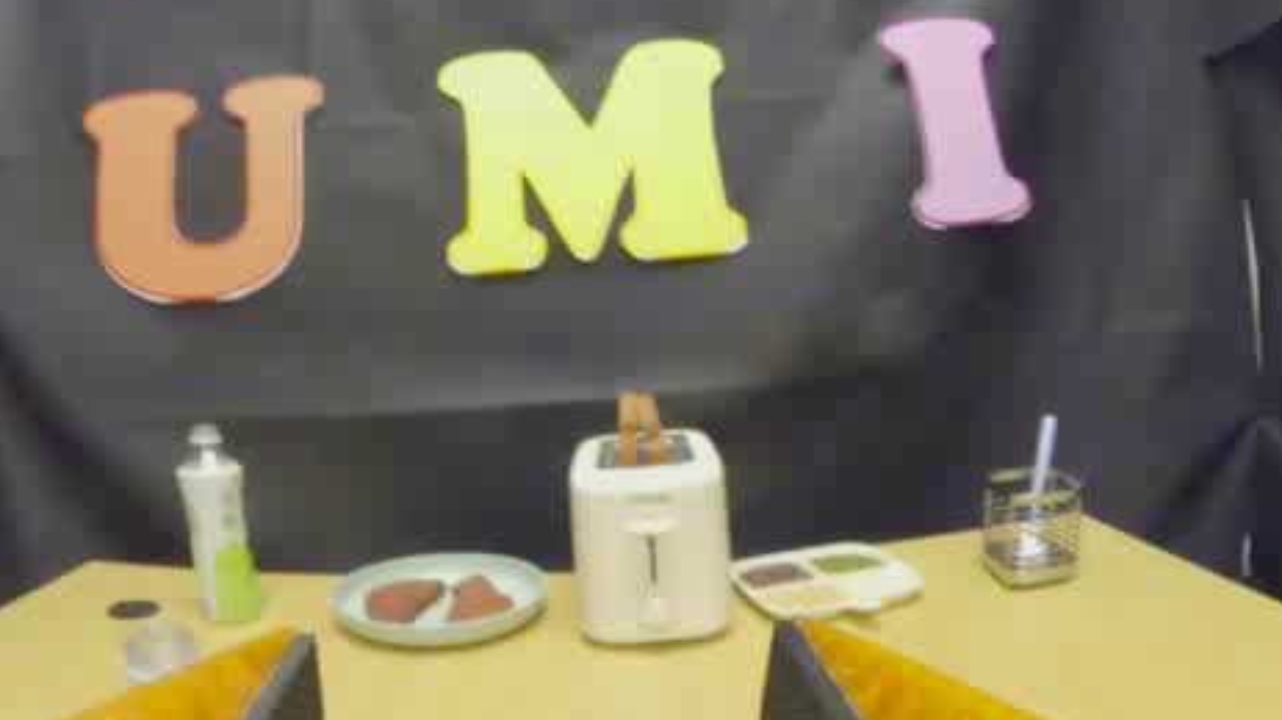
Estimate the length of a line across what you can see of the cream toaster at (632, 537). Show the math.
True span ≈ 12.0 cm
Opposite edges: (574, 542), (726, 530)
Span in the image = √((726 - 574)² + (542 - 530)²) = 152 px
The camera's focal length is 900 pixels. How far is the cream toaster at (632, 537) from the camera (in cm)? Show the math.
Distance from the camera = focal length × true span / span in the image = 900 × 12.0 / 152 = 71.1 cm
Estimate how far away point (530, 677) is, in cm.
61.8
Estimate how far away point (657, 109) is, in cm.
103.9
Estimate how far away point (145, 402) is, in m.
1.005
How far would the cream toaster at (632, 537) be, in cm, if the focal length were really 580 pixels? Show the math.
Distance from the camera = focal length × true span / span in the image = 580 × 12.0 / 152 = 45.8 cm
